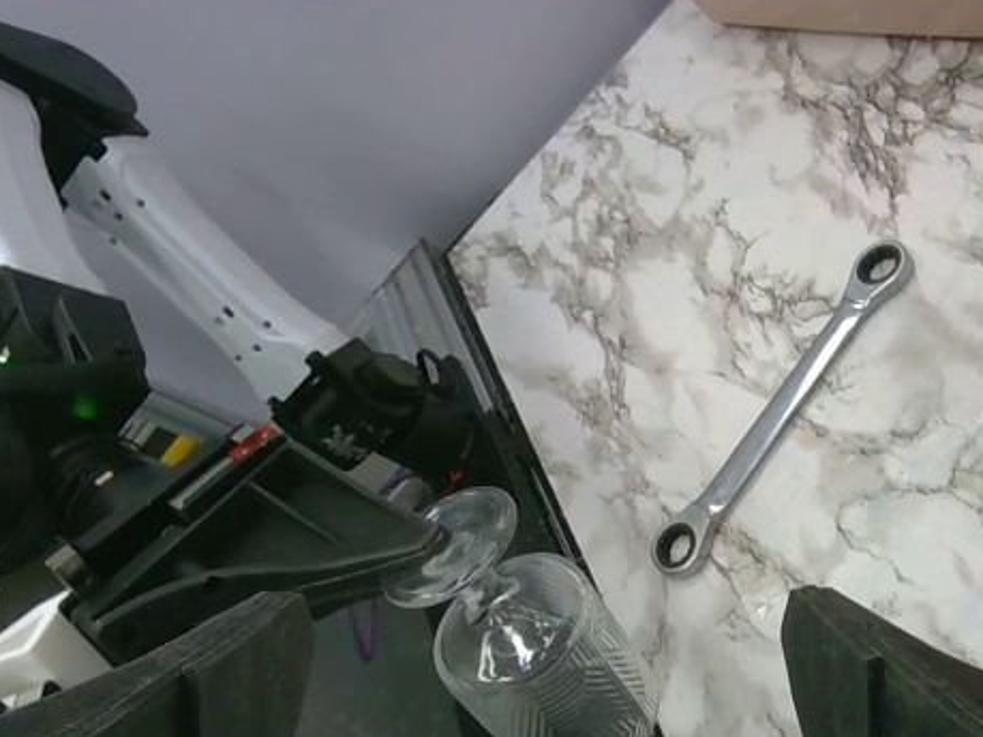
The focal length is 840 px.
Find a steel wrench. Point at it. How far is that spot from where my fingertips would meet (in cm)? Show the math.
Where the fingertips would meet: at (547, 604), depth ≈ 14.9 cm
Steel wrench: at (883, 268), depth ≈ 48.7 cm
Ahead = object depth - fingertip depth = 48.7 - 14.9 = 33.8 cm
Right of the fingertips ≈ 18.1 cm
Down from the fingertips ≈ -15.0 cm
Total distance = √(ahead² + right² + down²) = √(33.8² + 18.1² + (-15.0)²) = 41.2 cm
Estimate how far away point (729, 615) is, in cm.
47.2
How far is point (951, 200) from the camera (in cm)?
47.4
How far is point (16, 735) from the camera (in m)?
0.082
